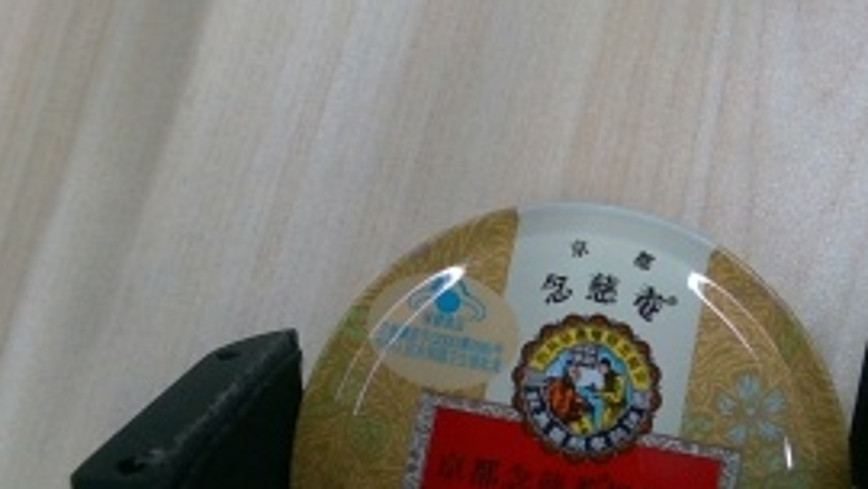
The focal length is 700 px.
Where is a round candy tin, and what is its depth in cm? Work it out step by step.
Pixel: (570, 477)
Endpoints: (297, 452), (847, 461)
Size in pixels = √((847 - 297)² + (461 - 452)²) = 550 px
Real size ≈ 6.3 cm
Depth = focal length × real size / size in pixels = 700 × 6.3 / 550 = 8.0 cm
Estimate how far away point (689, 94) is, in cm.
11.7
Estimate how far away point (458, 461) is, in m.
0.077
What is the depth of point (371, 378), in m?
0.079
